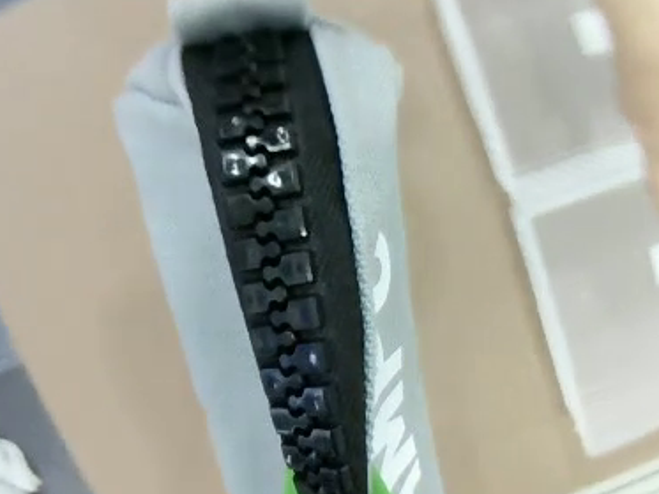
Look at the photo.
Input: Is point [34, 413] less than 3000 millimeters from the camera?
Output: yes
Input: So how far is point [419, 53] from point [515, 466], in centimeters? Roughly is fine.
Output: Around 37 centimeters, point to point.
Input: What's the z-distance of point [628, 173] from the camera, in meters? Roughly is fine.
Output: That's 0.43 meters.
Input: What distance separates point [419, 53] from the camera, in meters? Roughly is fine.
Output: Its depth is about 0.48 meters.
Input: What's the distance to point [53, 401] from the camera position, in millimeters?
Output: Estimated at 530 millimeters.
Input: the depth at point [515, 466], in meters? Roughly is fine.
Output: 0.55 meters, roughly.
